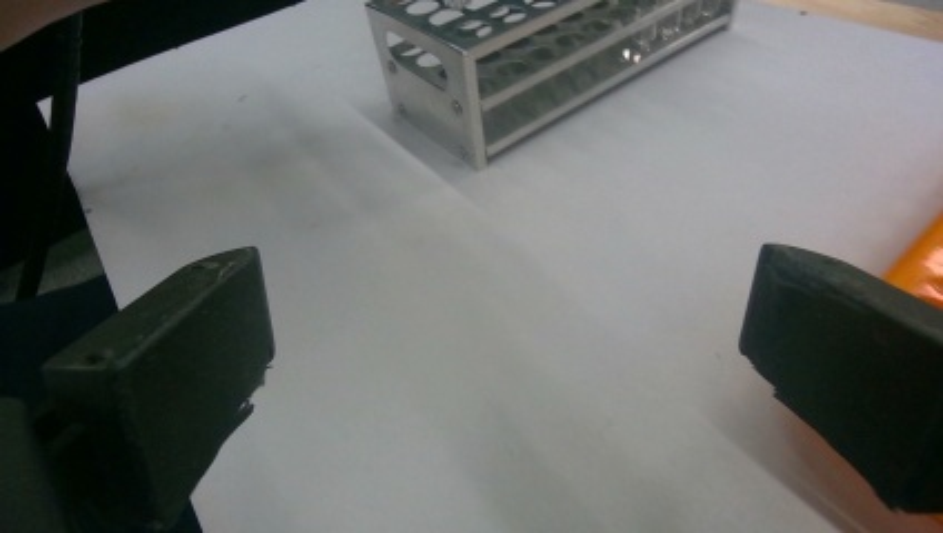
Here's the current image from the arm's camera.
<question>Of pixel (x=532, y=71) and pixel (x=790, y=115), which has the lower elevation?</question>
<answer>Pixel (x=790, y=115).</answer>
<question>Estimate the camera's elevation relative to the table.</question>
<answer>17.9 centimeters.</answer>
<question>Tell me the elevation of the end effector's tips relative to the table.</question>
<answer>8.8 centimeters.</answer>
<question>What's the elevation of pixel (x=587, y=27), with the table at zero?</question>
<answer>4.6 centimeters.</answer>
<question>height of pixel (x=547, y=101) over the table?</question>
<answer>1.9 centimeters.</answer>
